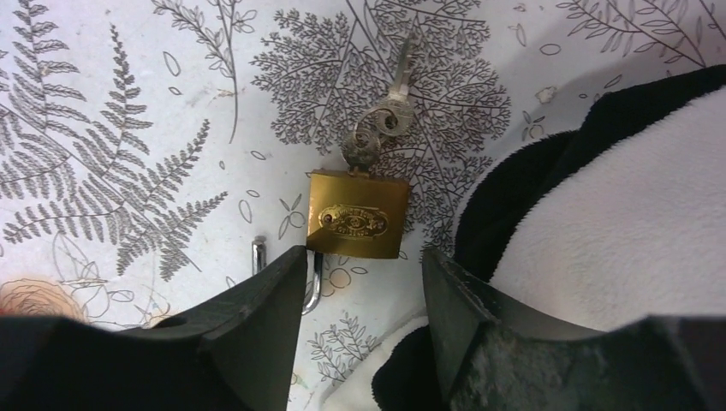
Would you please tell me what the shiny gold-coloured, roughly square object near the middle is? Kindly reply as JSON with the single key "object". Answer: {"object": "padlock"}
Could you work out the distance between the black-and-white plush cloth at 599,180 and the small silvery key at 361,147? In inches, please. A rough figure will do. Answer: 3
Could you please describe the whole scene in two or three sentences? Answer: A brass-coloured padlock with its shackle open lies on a white surface printed with ferns and other plants, with silvery keys at its top end. A soft black-and-white fabric item lies on the right. The dark fingers of a gripper reach in from the bottom edge.
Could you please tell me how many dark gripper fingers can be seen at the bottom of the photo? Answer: Two fingers.
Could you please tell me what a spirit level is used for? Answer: A spirit level is used to check whether a surface is perfectly horizontal or vertical.
